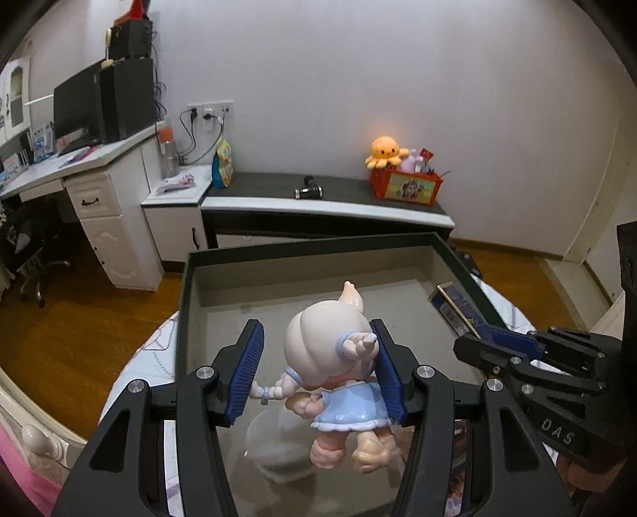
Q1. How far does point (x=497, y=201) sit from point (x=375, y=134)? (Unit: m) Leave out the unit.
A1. 1.064

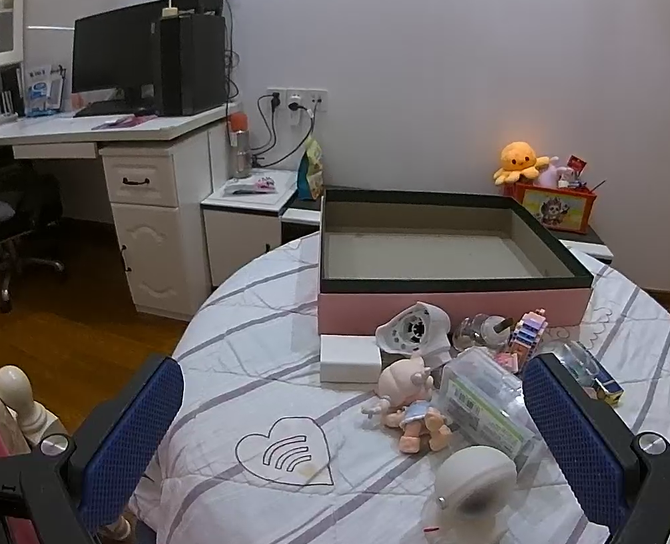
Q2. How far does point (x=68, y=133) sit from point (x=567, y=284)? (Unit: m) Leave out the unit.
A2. 1.519

